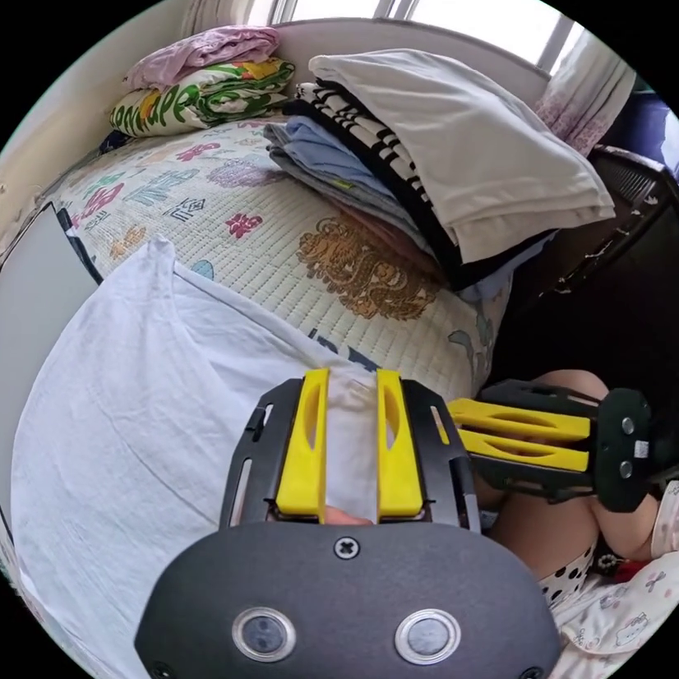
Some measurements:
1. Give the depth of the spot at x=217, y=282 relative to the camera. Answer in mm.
397
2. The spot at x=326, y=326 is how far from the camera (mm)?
388
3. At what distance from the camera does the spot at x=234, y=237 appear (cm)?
46.6
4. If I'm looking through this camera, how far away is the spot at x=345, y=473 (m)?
0.275
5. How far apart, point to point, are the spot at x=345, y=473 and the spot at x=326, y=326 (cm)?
23.0
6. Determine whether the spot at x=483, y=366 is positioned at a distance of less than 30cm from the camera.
Nope
